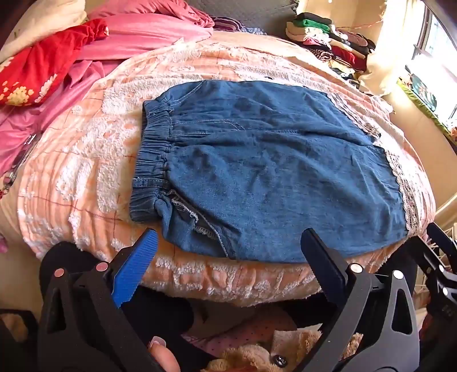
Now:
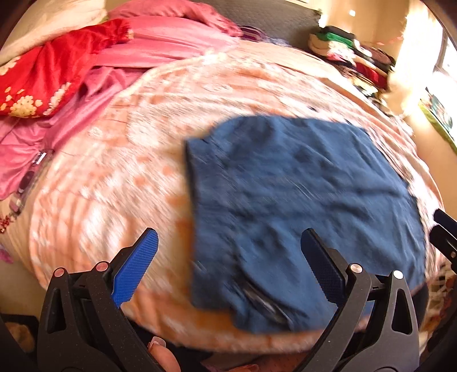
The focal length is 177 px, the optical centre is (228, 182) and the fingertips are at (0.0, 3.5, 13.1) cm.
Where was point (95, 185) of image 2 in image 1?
[74, 143]
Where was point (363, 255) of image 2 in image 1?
[309, 184]
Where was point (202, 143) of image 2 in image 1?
[155, 102]
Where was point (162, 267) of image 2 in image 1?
[113, 190]
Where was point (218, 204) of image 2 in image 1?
[158, 136]
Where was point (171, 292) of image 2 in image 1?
[116, 210]
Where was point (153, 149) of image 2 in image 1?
[121, 115]
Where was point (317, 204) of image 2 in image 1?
[251, 137]
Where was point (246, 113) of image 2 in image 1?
[198, 80]
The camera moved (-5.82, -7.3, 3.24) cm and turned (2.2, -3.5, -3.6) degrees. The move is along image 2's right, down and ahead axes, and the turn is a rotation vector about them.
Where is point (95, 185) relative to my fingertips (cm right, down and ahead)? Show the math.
Match in image 1: (74, 143)
Lens distortion: too large to triangulate
Depth by eye: about 18.1 cm
Right of the camera: about -17.1 cm
Down from the camera: about 0.4 cm
From the fingertips = (right, down, depth) - fingertips = (-17.1, 0.4, 18.1) - (0.0, 3.5, 13.1) = (-17.1, -3.1, 5.0) cm
Between the fingers? no
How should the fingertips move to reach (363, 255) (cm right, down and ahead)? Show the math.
Match in image 1: (309, 184)
Lens distortion: too large to triangulate
Depth by eye: about 16.1 cm
Right of the camera: about 17.3 cm
Down from the camera: about 9.2 cm
From the fingertips = (right, down, depth) - fingertips = (17.3, 9.2, 16.1) - (0.0, 3.5, 13.1) = (17.3, 5.7, 3.0) cm
Between the fingers? no
